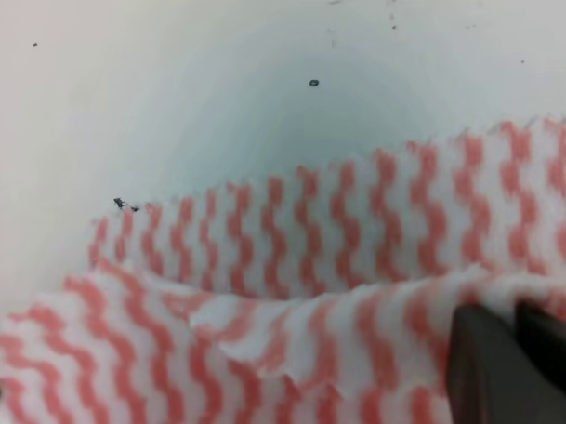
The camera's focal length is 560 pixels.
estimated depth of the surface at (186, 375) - 7.4 inches
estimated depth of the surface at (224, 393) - 7.2 inches
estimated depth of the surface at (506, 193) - 7.3 inches
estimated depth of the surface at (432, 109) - 8.2 inches
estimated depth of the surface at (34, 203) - 10.7 inches
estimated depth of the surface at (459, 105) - 8.1 inches
